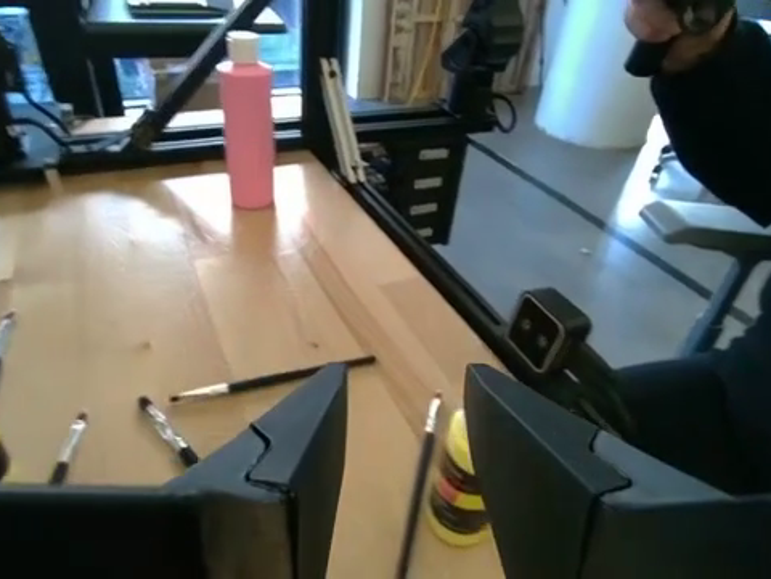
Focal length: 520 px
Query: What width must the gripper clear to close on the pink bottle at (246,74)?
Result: 44 millimeters
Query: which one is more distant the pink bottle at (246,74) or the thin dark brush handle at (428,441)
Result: The more distant is the pink bottle.
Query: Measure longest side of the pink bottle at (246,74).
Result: Estimated 166 millimeters.
